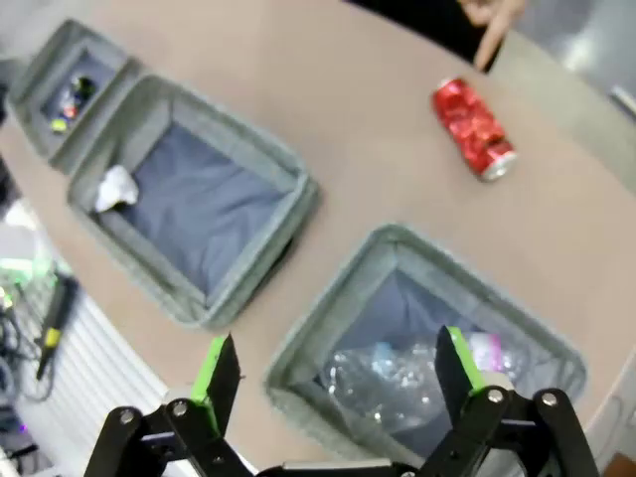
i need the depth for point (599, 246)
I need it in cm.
37.2
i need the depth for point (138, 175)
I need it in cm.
47.5
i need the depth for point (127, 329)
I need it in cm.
44.7
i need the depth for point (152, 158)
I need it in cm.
47.6
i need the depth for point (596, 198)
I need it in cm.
38.3
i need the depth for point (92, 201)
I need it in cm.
44.4
